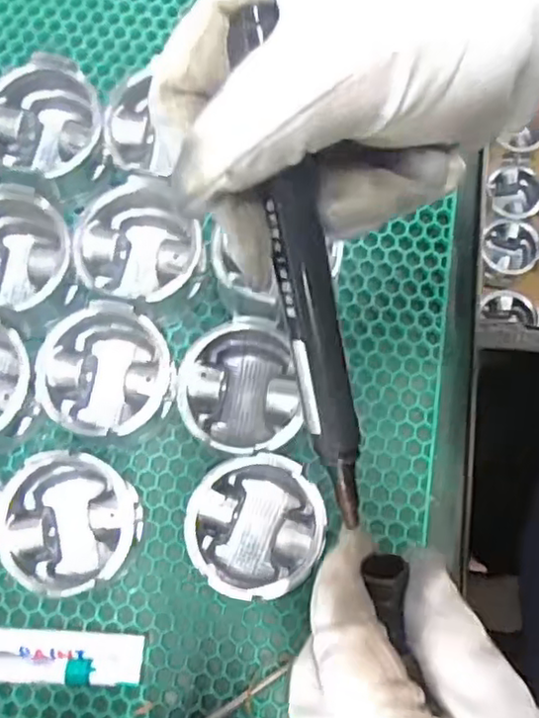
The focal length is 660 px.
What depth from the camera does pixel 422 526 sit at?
401 mm

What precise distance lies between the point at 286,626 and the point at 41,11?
1.566ft

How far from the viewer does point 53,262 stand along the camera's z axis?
42.0 cm

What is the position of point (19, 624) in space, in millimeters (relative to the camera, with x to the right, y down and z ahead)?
(-155, 165, 388)

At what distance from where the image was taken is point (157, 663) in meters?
0.378

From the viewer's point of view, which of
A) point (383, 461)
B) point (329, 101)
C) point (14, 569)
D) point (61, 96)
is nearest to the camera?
point (329, 101)

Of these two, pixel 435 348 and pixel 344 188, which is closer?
pixel 344 188

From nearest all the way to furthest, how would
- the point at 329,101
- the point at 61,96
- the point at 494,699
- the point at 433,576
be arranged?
the point at 329,101 → the point at 494,699 → the point at 433,576 → the point at 61,96

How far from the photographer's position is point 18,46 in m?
0.515

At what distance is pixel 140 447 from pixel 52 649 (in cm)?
13.3

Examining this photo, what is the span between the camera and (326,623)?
0.617 feet

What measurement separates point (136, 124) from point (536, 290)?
0.719 metres

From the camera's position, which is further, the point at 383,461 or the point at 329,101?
the point at 383,461

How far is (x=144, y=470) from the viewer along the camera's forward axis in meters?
0.415

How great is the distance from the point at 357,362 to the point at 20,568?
24.1cm

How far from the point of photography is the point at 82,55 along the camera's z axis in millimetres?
512

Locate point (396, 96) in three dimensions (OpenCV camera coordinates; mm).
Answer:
(29, -59, 159)

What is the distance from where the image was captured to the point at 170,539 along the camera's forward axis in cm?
40.0

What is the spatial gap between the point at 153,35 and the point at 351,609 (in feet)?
1.520

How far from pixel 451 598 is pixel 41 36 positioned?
1.641 ft

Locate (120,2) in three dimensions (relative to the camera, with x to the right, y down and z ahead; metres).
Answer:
(-0.111, -0.260, 0.523)

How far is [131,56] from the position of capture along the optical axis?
0.508m

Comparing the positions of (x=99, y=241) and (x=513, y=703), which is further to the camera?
(x=99, y=241)
